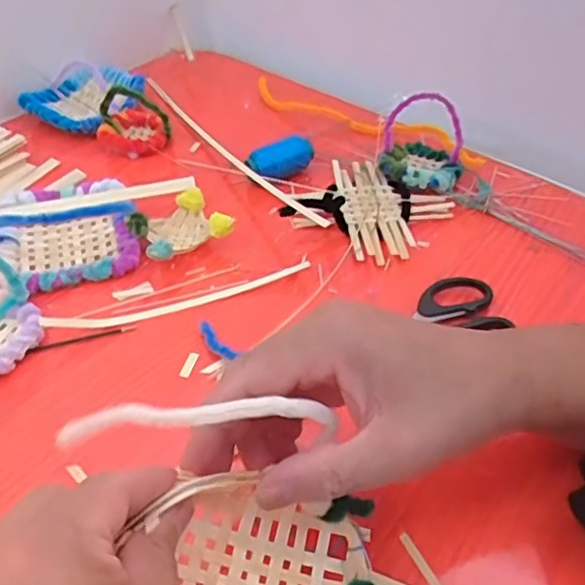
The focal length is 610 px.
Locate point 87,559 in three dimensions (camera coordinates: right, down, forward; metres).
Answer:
(-0.056, 0.073, 0.171)

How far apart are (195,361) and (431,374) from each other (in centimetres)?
17.5

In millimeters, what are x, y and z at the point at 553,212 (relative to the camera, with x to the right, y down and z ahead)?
(204, -63, 468)

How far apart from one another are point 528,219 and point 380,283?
14.1 cm

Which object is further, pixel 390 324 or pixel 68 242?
pixel 68 242

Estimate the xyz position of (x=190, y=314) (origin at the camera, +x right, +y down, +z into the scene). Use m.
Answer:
(-0.065, 0.014, 0.396)

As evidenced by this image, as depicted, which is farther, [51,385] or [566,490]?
[51,385]

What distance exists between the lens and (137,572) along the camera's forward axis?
0.20 meters

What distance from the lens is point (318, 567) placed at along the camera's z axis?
10.15 inches

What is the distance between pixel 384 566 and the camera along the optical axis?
0.28 m

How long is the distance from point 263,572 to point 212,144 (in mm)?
371

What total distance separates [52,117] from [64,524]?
0.46m

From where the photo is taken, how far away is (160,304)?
0.40 meters

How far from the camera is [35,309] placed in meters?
0.39

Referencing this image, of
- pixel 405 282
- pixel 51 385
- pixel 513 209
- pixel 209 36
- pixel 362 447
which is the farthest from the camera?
pixel 209 36

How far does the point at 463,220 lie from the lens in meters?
0.47

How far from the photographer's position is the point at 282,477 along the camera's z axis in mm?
231

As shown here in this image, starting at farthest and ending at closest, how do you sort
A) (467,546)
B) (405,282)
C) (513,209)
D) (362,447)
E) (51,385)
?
1. (513,209)
2. (405,282)
3. (51,385)
4. (467,546)
5. (362,447)

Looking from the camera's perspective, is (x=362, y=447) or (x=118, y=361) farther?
(x=118, y=361)

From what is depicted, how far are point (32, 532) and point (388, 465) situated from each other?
0.388 feet

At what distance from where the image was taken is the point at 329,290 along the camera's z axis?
409 mm

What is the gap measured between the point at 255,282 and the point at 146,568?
23.1cm

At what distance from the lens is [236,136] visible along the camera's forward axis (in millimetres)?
634
